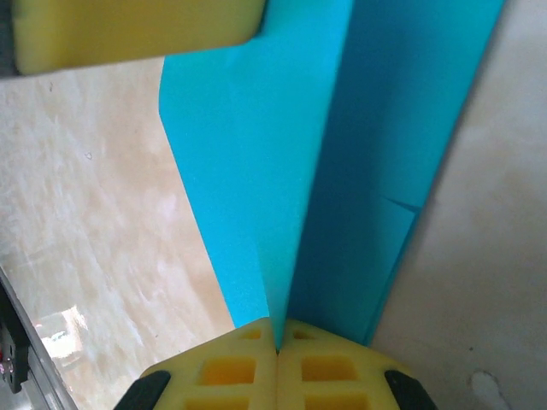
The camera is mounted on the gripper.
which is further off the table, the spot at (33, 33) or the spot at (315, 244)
the spot at (33, 33)
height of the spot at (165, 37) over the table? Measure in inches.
~1.7 inches
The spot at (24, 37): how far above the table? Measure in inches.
~2.3 inches
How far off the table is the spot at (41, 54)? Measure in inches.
~2.3 inches
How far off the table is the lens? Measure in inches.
~2.8 inches
